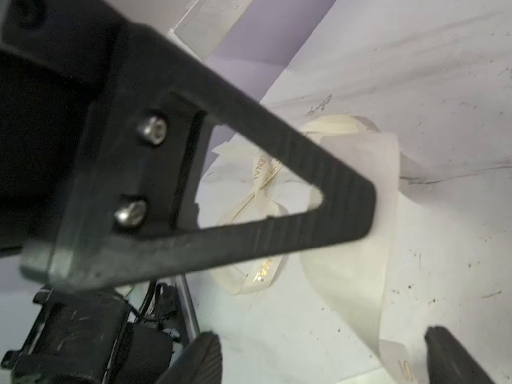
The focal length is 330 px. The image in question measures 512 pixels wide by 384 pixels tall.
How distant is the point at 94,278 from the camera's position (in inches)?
3.52

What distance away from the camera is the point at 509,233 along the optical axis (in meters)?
0.203

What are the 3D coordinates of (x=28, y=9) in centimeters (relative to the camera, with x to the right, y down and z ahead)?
(-4.4, -3.4, 7.2)

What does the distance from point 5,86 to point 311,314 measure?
10.91 inches

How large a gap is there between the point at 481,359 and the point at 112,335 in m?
0.314

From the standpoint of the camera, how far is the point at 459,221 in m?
0.233

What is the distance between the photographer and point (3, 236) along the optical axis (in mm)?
94

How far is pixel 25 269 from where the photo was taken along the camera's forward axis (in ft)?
0.304

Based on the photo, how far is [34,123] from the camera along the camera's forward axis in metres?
0.085

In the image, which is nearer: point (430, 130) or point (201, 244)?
point (201, 244)

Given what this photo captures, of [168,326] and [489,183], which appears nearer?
[489,183]

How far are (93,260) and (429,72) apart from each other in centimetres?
35.0

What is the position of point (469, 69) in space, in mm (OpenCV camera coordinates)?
(210, -113, 282)

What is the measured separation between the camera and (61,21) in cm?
7.6

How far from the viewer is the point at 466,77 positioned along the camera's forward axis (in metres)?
0.281
